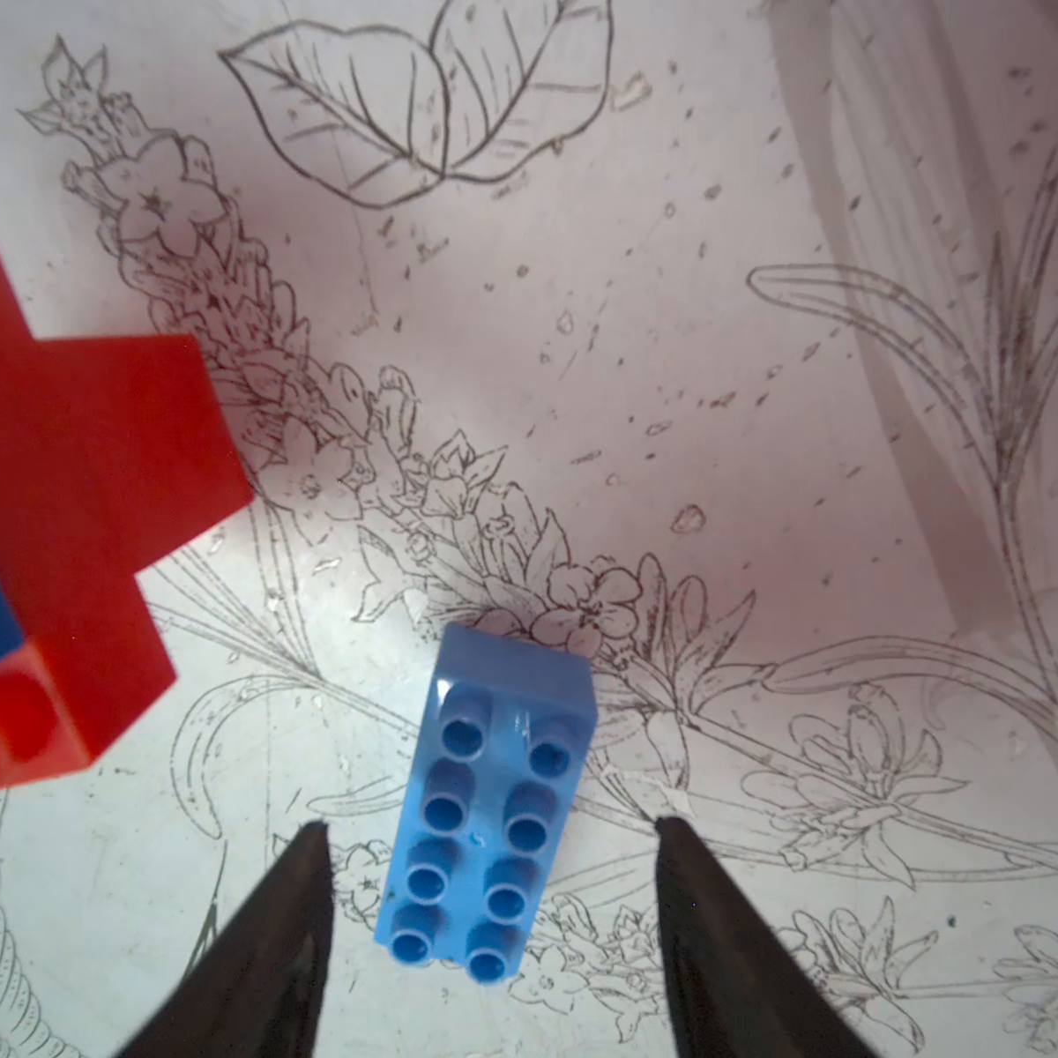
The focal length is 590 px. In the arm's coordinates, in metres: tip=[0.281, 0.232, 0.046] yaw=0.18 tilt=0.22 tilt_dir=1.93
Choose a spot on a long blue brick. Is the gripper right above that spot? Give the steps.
Long blue brick: pixel (489, 816)
Going straight down, the gripper lands at: (502, 783)
Gap right in the picture ~ -0.002 m
Gap up in the picture ~ -0.007 m
Picture right, in the arm's axes = (cos(yaw), sin(yaw)) = (cos(0.18), sin(0.18)) = (0.984, 0.179)
Picture up, in the arm's axes = (-sin(yaw), cos(yaw)) = (-0.179, 0.984)
Move = gap right * picture right + gap up * picture up = -0.002 * (0.984, 0.179) + (-0.007) * (-0.179, 0.984) = (-0.001, -0.007) m
Target = tip + move = (0.281, 0.232) + (-0.001, -0.007) = (0.280, 0.225) m
Length of the move = sqrt((-0.001)**2 + (-0.007)**2) = 0.007 m
Lined up (within 0.02 m)? 0.007 < 0.02, so yes
